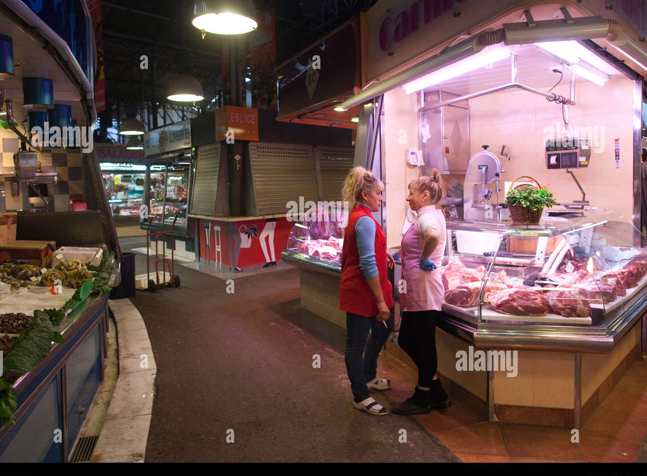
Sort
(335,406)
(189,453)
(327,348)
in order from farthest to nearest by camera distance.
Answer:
(327,348), (335,406), (189,453)

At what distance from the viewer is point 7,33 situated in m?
3.27

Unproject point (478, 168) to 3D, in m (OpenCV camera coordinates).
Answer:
(2.18, -0.98, 6.43)

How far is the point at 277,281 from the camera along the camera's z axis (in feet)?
29.4

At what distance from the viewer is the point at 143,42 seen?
17.3 metres

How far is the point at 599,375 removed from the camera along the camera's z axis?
155 inches

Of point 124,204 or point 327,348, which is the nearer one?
point 327,348

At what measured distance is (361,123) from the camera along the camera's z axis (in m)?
6.22

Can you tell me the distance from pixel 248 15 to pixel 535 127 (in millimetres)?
4370

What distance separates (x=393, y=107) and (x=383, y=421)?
4.04 m

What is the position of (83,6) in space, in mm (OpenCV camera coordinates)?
(-2629, -2540, 4958)

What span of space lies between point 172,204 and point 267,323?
26.4 feet

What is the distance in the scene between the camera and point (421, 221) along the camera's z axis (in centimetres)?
375

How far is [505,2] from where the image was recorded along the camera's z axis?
138 inches

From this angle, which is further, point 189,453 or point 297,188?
point 297,188

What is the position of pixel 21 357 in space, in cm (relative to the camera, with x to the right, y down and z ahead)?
(-156, 62, 233)

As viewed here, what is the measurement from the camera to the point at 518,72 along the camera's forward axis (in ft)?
18.9

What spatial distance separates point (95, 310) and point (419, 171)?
14.9 ft

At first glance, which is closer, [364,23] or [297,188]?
[364,23]

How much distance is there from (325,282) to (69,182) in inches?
178

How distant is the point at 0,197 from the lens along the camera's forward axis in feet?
21.5

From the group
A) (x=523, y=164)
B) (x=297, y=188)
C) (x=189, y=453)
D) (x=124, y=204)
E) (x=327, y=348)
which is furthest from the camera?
(x=124, y=204)

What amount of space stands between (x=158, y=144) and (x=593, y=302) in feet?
40.2
